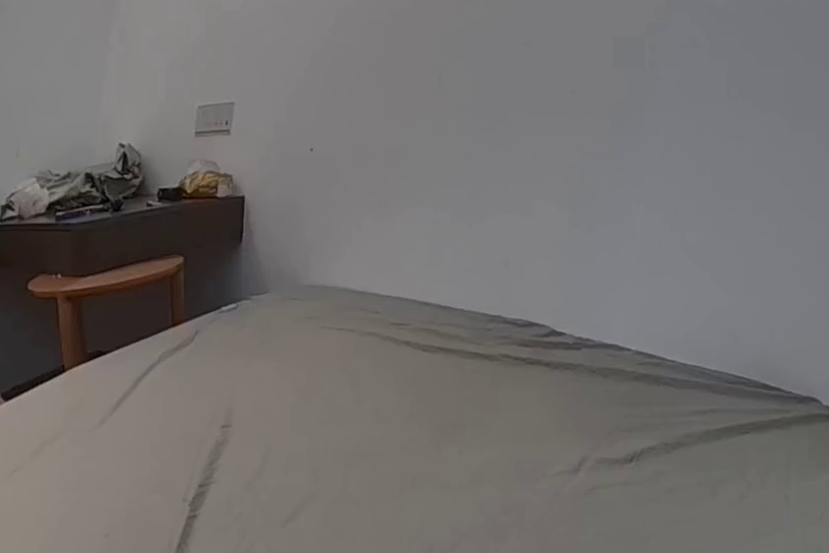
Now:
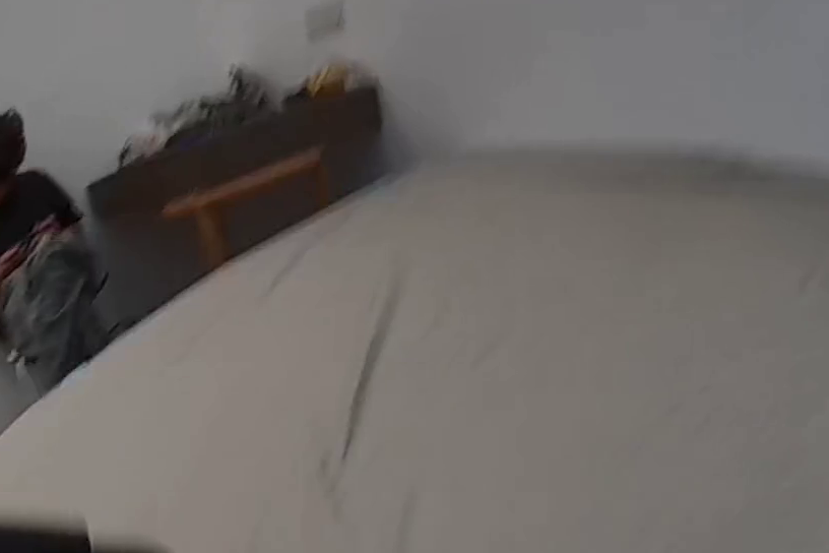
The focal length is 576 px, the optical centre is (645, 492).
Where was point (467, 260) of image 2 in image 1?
[290, 416]
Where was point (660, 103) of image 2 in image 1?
[490, 269]
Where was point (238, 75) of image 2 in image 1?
[125, 155]
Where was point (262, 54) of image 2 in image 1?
[151, 138]
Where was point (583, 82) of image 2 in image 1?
[426, 239]
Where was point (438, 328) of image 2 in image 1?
[256, 485]
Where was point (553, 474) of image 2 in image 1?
out of view
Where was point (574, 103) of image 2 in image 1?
[414, 256]
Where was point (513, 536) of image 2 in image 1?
out of view
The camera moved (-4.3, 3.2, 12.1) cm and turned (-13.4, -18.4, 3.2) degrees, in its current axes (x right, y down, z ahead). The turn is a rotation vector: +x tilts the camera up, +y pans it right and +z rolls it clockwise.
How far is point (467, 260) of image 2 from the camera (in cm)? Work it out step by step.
Same point in image 1: (290, 416)
Lens distortion: too large to triangulate
Estimated depth ≈ 69.5 cm
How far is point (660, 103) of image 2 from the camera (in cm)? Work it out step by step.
Same point in image 1: (490, 269)
Lens distortion: too large to triangulate
Estimated depth ≈ 113.3 cm
